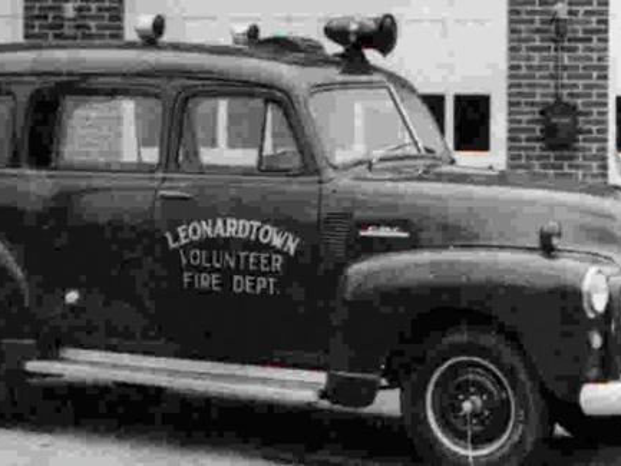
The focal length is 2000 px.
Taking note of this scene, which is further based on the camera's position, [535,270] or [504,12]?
[504,12]

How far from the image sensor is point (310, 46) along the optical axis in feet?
37.1

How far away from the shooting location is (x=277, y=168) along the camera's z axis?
10335mm

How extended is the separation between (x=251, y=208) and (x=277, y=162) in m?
0.27

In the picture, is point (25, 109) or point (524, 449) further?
point (25, 109)

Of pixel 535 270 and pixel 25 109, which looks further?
pixel 25 109

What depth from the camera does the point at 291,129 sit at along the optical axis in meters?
10.3

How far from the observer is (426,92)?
53.2 feet

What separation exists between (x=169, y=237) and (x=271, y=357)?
869mm

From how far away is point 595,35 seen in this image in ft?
52.4

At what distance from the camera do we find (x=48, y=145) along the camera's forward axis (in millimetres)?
11214

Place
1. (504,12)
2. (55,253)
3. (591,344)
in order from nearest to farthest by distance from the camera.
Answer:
1. (591,344)
2. (55,253)
3. (504,12)

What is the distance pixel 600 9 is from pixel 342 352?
6763 mm

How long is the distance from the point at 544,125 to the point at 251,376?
6244mm

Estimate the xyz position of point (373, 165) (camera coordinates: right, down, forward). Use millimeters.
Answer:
(326, -348, 10353)

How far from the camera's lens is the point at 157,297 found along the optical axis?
1064 cm

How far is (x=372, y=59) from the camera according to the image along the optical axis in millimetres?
16373

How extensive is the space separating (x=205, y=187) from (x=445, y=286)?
1.56 metres

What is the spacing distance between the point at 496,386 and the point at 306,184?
1.47m

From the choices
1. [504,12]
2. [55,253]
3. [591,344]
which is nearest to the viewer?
[591,344]

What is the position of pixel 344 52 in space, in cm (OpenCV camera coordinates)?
(19, -100, 1105)

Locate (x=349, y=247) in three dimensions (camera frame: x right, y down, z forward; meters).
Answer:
(0.19, 0.07, 10.04)

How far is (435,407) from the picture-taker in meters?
9.76
